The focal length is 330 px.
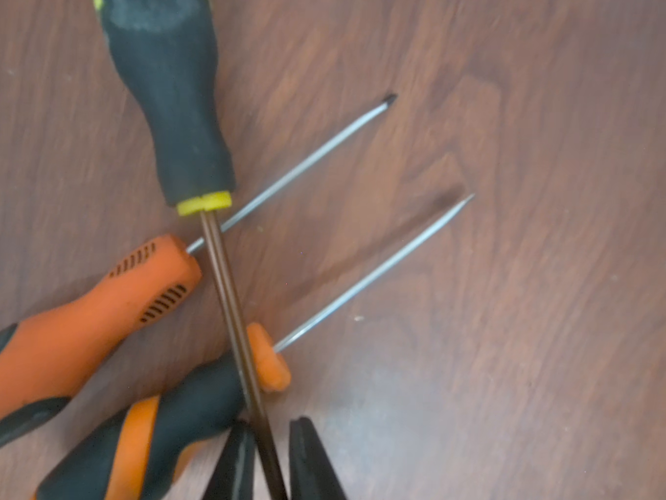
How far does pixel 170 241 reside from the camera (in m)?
0.082

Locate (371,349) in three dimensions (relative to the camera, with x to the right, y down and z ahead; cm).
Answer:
(1.1, 3.0, 11.2)

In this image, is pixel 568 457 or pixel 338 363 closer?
pixel 338 363

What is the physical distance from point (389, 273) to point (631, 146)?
0.277 feet

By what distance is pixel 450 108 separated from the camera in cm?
10.6

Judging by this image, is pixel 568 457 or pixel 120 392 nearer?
pixel 120 392

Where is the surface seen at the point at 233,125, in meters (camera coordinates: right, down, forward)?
(-0.029, -0.034, 0.091)

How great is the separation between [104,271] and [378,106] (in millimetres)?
94

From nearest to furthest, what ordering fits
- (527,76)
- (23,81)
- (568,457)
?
(23,81) → (527,76) → (568,457)

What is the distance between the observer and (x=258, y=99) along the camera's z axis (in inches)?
3.63

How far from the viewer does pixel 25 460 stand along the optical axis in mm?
91

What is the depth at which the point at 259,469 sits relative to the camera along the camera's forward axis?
0.356 ft

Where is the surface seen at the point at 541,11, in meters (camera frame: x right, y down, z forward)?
(0.060, -0.066, 0.108)

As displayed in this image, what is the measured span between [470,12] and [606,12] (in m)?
0.041

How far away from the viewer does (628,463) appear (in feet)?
0.460

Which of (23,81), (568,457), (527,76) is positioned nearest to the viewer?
(23,81)

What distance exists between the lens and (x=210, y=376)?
0.086 meters

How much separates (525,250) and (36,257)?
0.152 m

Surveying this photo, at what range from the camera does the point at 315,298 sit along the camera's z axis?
105 mm

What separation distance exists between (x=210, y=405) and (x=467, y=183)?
97mm

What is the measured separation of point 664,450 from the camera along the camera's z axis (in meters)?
0.142

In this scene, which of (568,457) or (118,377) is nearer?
(118,377)

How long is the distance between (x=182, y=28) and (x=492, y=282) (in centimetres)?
11.2
